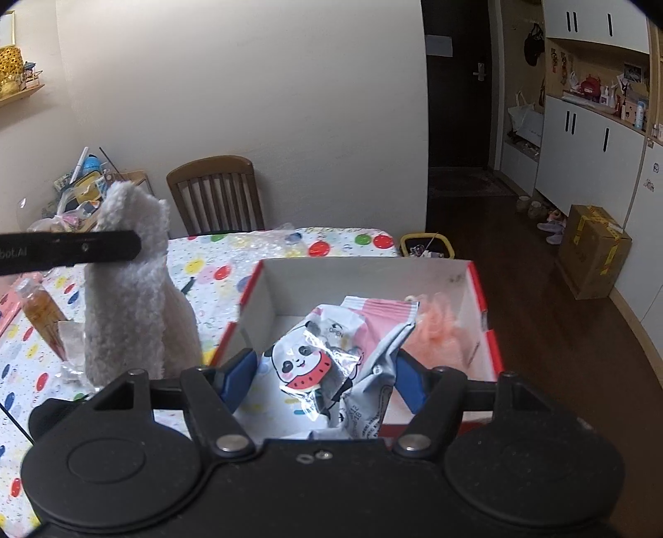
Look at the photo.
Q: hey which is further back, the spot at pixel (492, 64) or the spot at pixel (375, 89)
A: Farther: the spot at pixel (492, 64)
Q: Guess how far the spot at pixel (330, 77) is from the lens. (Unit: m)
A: Close to 1.00 m.
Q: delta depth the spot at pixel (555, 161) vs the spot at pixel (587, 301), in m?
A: About 0.34 m further away.
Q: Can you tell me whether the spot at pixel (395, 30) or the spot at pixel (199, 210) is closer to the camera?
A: The spot at pixel (395, 30), I think.
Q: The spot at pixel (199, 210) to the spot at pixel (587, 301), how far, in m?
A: Around 2.14 m, point to point.
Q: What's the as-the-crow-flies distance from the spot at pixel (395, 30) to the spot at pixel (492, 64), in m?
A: approx 2.01 m
